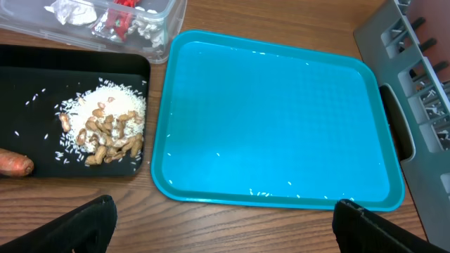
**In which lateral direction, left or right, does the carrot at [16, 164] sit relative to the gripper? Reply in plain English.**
Left for the carrot at [16, 164].

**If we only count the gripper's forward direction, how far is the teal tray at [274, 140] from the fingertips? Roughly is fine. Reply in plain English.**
Approximately 262 mm.

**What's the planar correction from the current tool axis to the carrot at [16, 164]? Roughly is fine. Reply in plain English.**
Move the gripper 248 mm left and 86 mm down.

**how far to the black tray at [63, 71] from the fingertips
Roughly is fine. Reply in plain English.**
My estimate: 382 mm.

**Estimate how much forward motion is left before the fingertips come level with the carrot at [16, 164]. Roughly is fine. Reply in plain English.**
About 150 mm.

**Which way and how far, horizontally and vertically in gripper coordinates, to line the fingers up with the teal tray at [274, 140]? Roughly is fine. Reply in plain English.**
Go 82 mm right and 117 mm down.

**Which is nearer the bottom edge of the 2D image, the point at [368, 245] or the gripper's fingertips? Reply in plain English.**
The point at [368, 245] is closer to the bottom edge than the gripper's fingertips.

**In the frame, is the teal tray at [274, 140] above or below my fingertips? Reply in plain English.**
The teal tray at [274, 140] appears above the fingertips in the frame.

